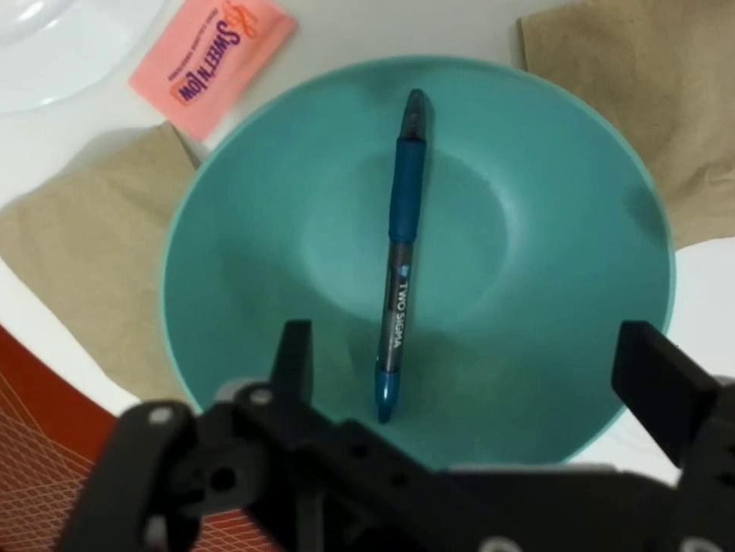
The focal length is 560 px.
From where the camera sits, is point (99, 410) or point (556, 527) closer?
point (556, 527)

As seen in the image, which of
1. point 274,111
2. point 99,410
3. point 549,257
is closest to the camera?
point 274,111

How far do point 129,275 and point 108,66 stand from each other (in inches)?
3.35

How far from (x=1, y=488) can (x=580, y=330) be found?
0.701 meters

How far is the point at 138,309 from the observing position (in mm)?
248

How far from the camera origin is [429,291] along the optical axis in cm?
25.2

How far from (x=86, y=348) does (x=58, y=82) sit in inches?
4.60

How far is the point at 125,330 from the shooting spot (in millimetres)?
253

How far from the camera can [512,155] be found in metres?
0.216

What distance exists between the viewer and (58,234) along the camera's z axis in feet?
0.767

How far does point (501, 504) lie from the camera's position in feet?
0.285

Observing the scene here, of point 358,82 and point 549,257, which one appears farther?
point 549,257

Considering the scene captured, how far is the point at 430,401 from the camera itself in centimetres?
25.9

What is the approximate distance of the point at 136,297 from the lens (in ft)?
0.807

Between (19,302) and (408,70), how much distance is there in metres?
0.201

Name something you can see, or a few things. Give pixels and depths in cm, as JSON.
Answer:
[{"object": "teal bowl", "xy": [551, 199], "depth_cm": 22.1}]

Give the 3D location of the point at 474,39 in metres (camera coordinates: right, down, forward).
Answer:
(0.040, -0.088, 0.210)

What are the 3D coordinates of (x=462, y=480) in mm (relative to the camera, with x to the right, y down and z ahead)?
(15, 33, 91)
